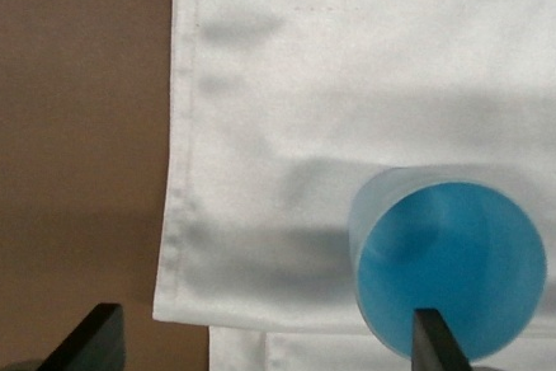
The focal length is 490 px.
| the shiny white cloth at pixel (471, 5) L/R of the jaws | Right. |
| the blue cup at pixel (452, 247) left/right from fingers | Right by 9 centimeters. |
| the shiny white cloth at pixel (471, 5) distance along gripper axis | 11 centimeters. |
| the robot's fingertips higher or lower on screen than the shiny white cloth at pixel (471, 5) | Lower. |
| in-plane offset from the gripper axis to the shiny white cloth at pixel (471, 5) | Right by 10 centimeters, up by 13 centimeters. |
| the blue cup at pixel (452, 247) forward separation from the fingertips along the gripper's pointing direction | 10 centimeters. |
